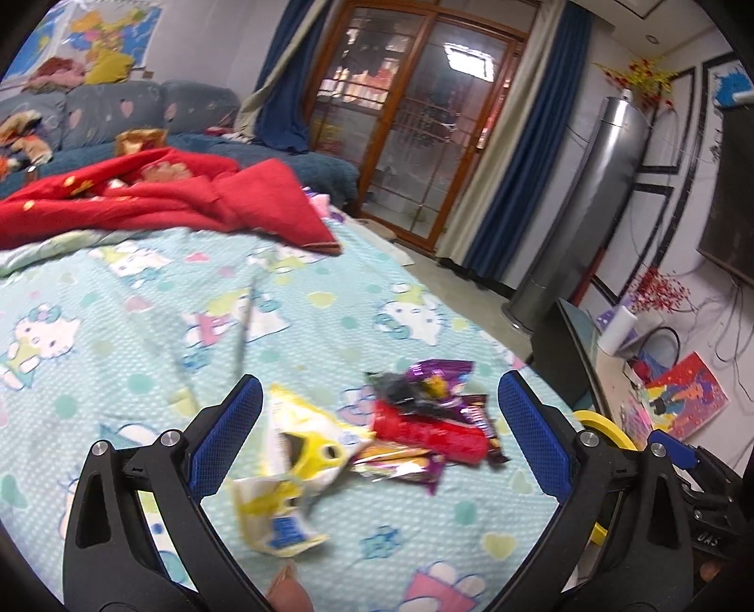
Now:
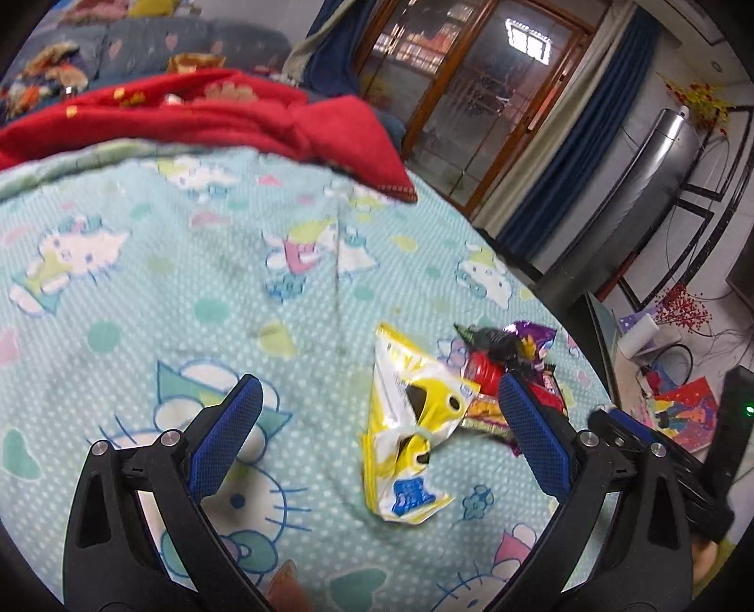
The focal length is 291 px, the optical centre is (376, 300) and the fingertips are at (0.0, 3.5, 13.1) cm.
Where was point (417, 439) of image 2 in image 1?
[289, 485]
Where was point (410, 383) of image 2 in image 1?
[293, 436]
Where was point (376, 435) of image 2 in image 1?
[238, 481]
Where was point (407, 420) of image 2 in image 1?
[279, 469]
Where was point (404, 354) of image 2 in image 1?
[290, 411]
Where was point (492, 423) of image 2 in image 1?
[392, 466]
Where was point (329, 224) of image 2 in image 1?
[241, 295]
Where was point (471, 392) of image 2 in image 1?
[357, 440]
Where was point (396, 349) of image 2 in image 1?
[283, 406]
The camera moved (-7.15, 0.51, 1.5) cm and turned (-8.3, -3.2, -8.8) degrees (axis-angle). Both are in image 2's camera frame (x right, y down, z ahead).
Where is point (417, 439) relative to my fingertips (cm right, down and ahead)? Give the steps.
In image 1: (289, 485)
Lens distortion: too large to triangulate
Depth by eye ≈ 12.3 cm
Right of the camera ≈ 1.9 cm
Down from the camera ≈ 6.5 cm
From the fingertips = (right, down, depth) − fingertips = (1.9, 6.5, 12.3) − (0.0, 3.5, 13.1) = (1.9, 3.0, -0.8) cm
Between the fingers? no
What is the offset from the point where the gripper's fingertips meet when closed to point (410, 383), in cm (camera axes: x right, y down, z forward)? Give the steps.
In image 1: (293, 436)
Lens distortion: too large to triangulate
Depth by eye ≈ 15.4 cm
Right of the camera ≈ 1.9 cm
Down from the camera ≈ 4.6 cm
From the fingertips = (right, down, depth) − fingertips = (1.9, 4.6, 15.4) − (0.0, 3.5, 13.1) = (1.9, 1.1, 2.3) cm
Between the fingers? no
